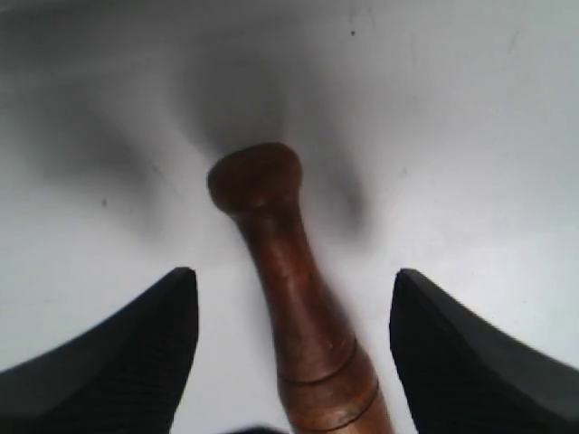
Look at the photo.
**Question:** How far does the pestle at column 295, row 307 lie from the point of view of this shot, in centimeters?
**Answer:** 12 centimeters

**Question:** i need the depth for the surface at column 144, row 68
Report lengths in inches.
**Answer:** 5 inches

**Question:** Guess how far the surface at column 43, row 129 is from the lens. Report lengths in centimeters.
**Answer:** 13 centimeters

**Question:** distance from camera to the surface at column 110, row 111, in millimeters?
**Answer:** 126 millimeters

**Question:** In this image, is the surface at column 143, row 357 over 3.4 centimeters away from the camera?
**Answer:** Yes

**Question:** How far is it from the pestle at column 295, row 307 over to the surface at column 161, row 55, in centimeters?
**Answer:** 8 centimeters

